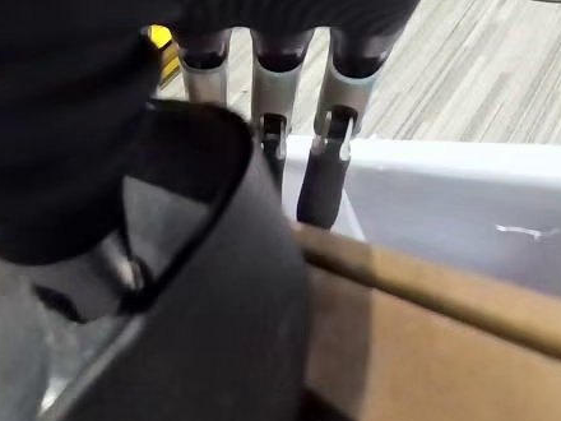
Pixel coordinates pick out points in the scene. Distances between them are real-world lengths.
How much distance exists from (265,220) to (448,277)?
45 mm

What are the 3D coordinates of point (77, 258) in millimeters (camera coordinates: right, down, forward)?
(-33, 8, 61)

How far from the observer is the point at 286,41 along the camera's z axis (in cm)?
9.2

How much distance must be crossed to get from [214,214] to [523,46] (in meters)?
1.191

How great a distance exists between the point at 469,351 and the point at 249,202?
2.09 inches

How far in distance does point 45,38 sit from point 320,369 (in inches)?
3.18

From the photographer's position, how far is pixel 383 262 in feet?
0.345

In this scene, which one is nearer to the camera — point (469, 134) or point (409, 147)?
point (409, 147)

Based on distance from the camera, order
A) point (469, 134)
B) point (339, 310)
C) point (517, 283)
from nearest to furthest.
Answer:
point (339, 310), point (517, 283), point (469, 134)

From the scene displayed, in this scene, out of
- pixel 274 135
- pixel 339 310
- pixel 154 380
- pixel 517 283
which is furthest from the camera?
pixel 517 283

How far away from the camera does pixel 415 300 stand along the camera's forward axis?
98mm

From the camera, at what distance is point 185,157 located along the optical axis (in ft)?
0.318

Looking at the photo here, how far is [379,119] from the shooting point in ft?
3.625

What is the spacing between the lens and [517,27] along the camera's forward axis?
1.098m

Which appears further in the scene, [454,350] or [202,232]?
[454,350]

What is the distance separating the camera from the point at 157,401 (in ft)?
0.190

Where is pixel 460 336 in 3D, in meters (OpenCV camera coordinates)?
(0.036, 0.026, 0.088)

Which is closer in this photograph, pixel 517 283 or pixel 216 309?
pixel 216 309

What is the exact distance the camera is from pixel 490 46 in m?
1.097

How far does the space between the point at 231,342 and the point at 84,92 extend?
0.047 metres

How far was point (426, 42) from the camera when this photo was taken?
4.054 ft

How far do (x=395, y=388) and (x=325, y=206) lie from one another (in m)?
0.063

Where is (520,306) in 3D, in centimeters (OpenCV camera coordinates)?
(4.8, 1.9, 8.9)
